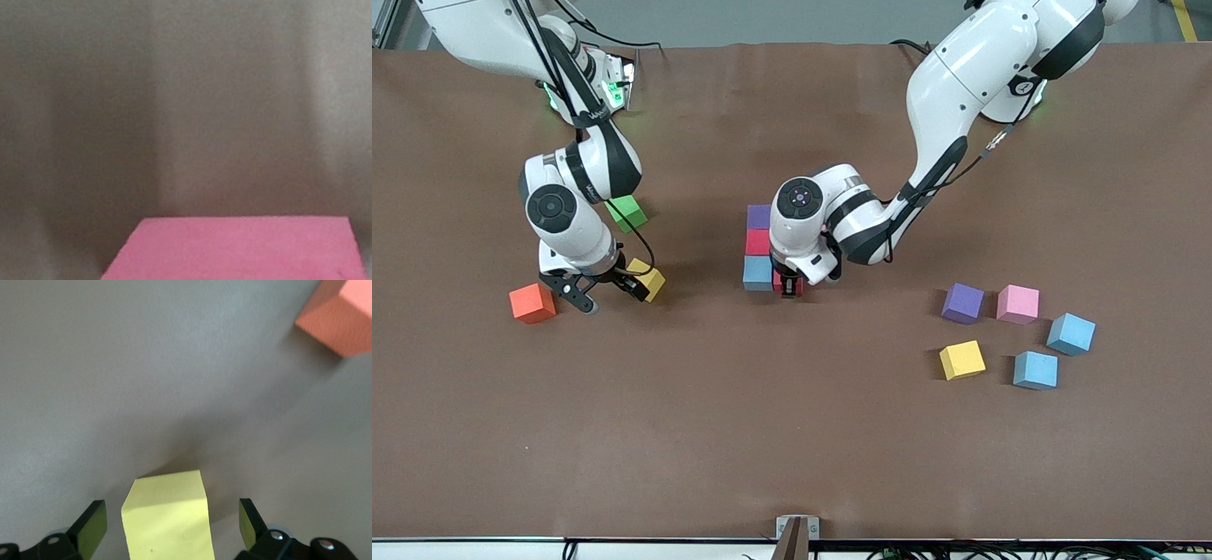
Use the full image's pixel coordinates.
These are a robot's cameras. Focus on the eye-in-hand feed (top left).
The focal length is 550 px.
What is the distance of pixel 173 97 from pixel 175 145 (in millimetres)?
13

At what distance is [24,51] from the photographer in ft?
0.513

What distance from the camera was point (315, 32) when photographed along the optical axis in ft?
0.463

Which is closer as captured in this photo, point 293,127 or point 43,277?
point 293,127

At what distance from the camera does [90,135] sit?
0.519ft

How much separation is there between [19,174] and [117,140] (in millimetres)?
30

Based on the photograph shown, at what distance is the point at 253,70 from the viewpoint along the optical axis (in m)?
0.146

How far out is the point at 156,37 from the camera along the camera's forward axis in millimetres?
149

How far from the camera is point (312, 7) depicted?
0.460 ft

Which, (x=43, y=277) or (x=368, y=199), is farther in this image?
(x=43, y=277)

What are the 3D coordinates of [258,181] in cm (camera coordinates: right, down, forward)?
(2.1, 1.1, 15.3)

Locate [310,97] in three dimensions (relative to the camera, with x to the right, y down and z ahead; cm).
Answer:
(3.3, -1.1, 14.5)

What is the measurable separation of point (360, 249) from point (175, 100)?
67mm

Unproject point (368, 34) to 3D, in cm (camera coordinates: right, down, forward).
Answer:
(4.8, -2.8, 13.9)

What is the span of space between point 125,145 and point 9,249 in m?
0.048

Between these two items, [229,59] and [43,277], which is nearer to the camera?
[229,59]

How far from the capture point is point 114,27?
151 mm

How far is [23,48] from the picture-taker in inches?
6.16

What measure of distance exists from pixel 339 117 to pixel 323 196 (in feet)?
0.076

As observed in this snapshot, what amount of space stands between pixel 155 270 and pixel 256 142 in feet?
0.147

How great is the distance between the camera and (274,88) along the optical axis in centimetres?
14.6
